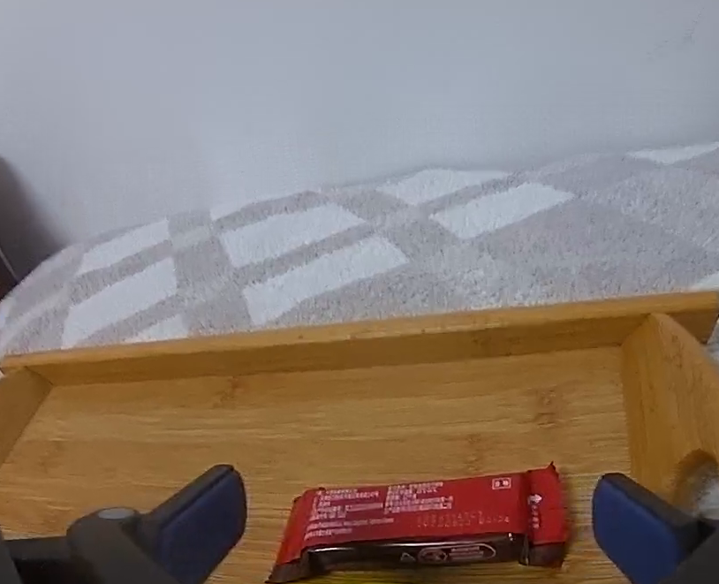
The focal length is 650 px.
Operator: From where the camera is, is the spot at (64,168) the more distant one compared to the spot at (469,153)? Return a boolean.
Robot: True
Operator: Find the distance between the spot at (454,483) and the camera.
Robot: 197 mm.
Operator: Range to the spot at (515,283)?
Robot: 325 mm.
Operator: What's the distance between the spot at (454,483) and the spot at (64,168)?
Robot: 590 mm.
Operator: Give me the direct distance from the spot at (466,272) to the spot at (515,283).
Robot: 33 mm.
